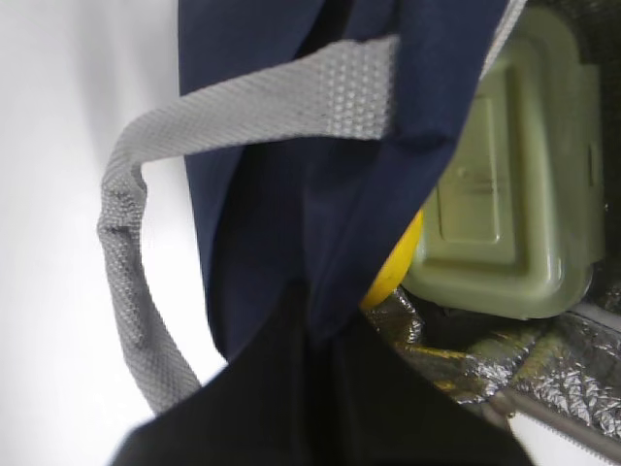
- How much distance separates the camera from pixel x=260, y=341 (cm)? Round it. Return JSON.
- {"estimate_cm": 9}
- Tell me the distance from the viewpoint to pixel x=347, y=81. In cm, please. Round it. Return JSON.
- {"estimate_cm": 9}
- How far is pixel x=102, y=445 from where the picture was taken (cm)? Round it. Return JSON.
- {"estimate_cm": 28}
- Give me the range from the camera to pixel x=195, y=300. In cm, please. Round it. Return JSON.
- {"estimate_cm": 28}
